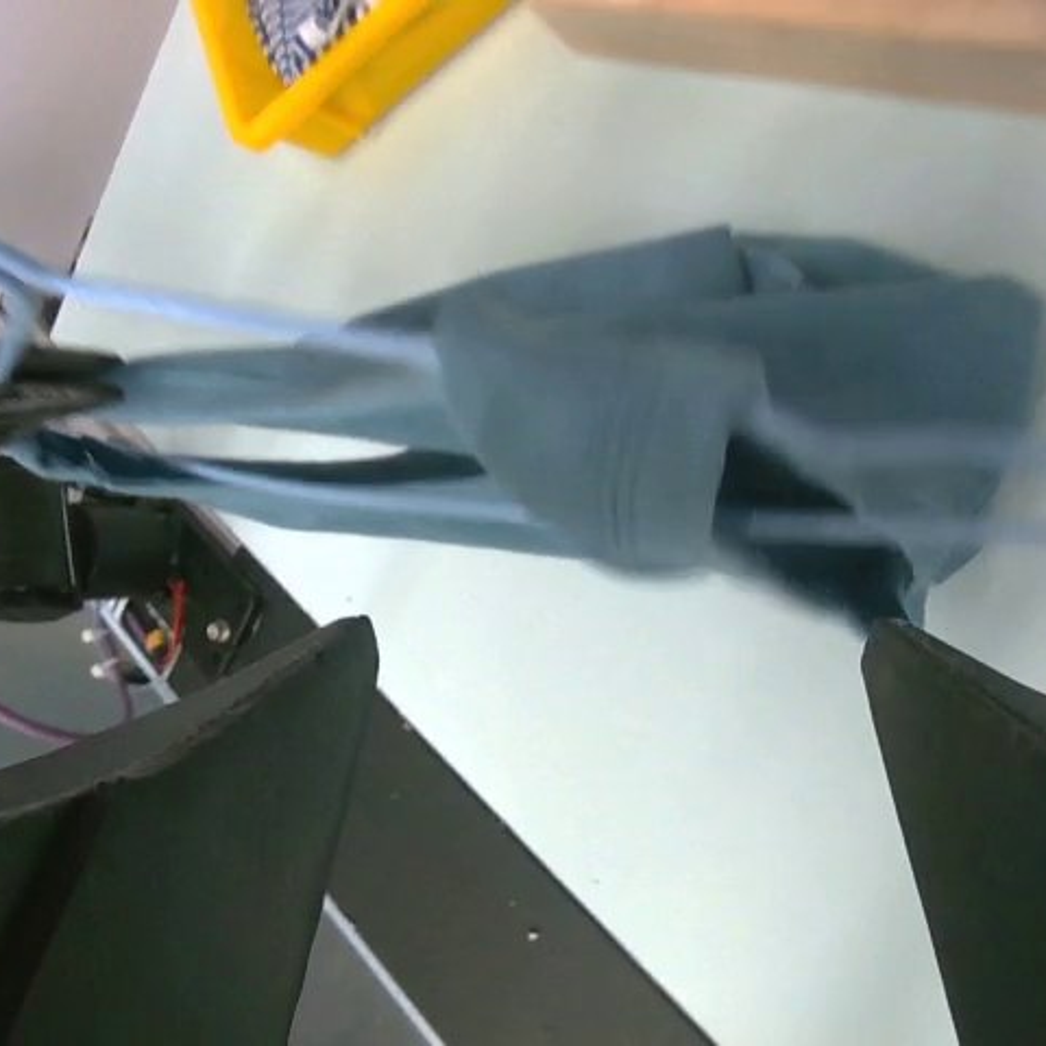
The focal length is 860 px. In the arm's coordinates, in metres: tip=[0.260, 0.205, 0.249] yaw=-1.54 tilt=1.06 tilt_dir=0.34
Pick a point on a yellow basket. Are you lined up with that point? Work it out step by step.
Yellow basket: at (402, 42)
Going straight down, the gripper lands at: (894, 612)
Offset right in the image ≈ -0.232 m
Offset up in the image ≈ 0.303 m
Image right, in the arm's axes = (cos(yaw), sin(yaw)) = (cos(-1.54), sin(-1.54)) = (0.031, -1.000)
Image up, in the arm's axes = (-sin(yaw), cos(yaw)) = (1.000, 0.031)
Move = offset right × image right + offset up × image up = -0.232 × (0.031, -1.000) + 0.303 × (1.000, 0.031) = (0.296, 0.241) m
Goal = tip + move = (0.260, 0.205) + (0.296, 0.241) = (0.556, 0.446) m
Distance to move = √(0.296² + 0.241²) = 0.382 m
Lined up (within 0.02 m)? 0.382 ≥ 0.02, so no
